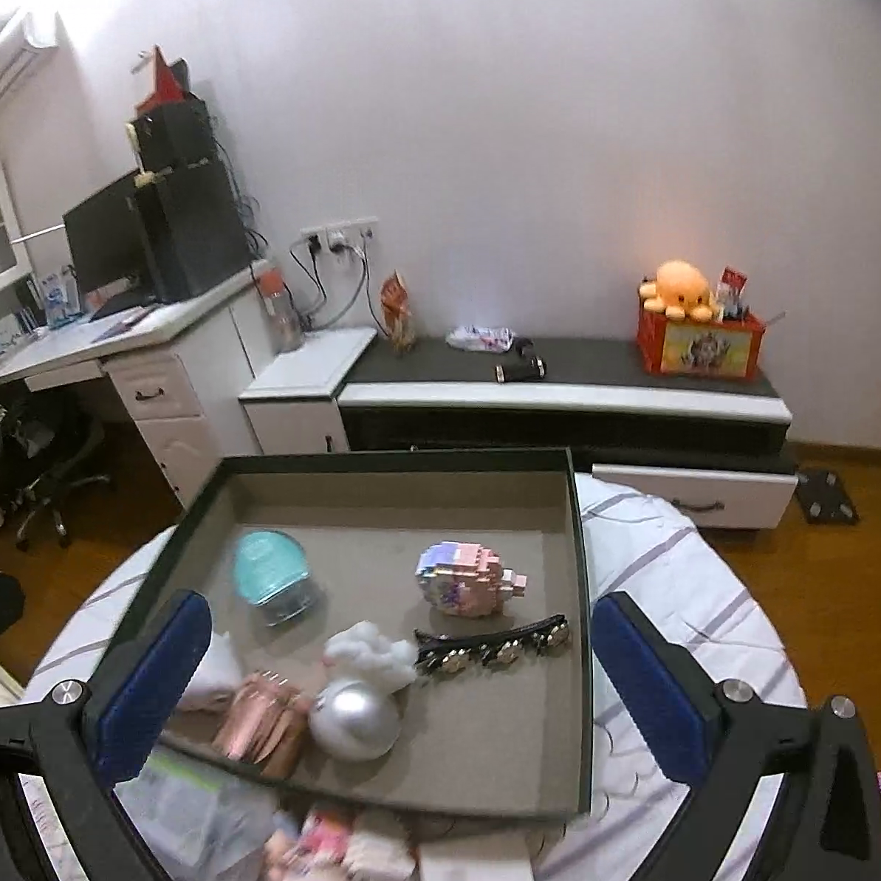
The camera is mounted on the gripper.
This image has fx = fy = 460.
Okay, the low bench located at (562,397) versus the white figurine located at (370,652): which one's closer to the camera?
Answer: the white figurine
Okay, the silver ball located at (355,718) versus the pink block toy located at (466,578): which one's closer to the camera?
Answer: the silver ball
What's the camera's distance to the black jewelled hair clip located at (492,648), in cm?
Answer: 24.3 centimeters
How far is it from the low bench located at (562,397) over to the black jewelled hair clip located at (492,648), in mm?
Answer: 849 millimeters
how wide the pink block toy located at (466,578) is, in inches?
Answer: 2.5 inches
